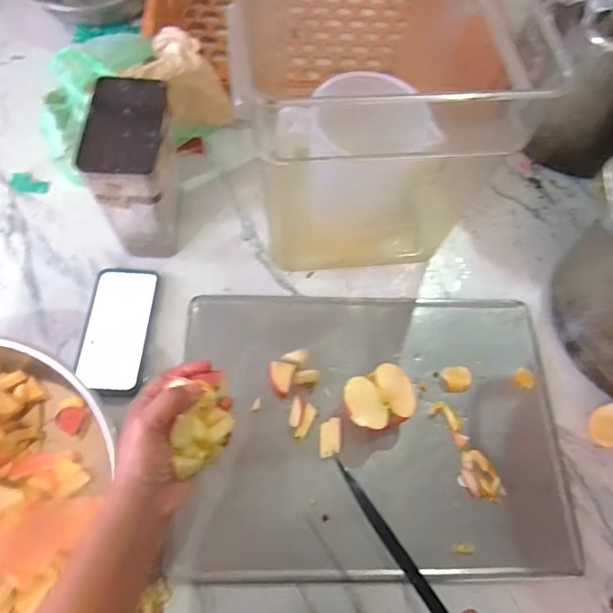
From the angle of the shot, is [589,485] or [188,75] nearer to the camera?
[589,485]

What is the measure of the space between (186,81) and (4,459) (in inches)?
19.55

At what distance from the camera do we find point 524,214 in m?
0.73

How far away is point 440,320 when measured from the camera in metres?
0.65

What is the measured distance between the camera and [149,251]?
2.051ft

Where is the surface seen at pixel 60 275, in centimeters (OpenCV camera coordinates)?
(-33.3, -4.1, 65.3)

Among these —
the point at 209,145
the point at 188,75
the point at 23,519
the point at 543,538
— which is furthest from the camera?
the point at 209,145

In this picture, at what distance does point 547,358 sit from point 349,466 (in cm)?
29.8

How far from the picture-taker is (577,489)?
560mm

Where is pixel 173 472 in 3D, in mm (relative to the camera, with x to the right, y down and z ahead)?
(-103, 129, 375)

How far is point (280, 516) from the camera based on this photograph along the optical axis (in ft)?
1.76

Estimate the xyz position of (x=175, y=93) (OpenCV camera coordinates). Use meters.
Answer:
(-0.172, -0.280, 0.632)

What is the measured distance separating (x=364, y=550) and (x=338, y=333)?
252mm

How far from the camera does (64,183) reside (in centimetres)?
71.9

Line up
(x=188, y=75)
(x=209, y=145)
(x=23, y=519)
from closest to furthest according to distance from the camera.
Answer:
(x=23, y=519) → (x=188, y=75) → (x=209, y=145)

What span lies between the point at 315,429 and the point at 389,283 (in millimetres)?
229

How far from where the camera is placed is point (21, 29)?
2.808 feet

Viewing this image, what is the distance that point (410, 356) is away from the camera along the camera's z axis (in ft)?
2.05

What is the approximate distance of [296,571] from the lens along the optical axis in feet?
1.68

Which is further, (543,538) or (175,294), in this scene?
(175,294)

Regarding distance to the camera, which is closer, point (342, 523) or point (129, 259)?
point (342, 523)

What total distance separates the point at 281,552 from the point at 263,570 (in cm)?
2.5

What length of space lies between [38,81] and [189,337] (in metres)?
0.54
